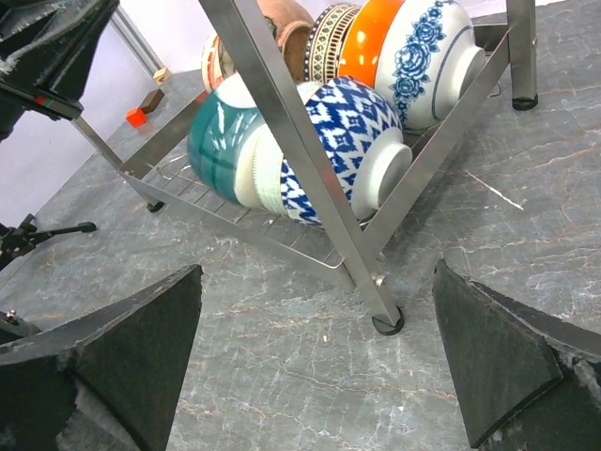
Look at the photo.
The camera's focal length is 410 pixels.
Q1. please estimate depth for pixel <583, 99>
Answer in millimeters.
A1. I'd estimate 358 mm.

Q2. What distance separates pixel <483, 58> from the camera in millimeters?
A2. Roughly 312 mm.

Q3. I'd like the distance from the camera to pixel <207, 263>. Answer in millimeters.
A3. It's about 437 mm away.

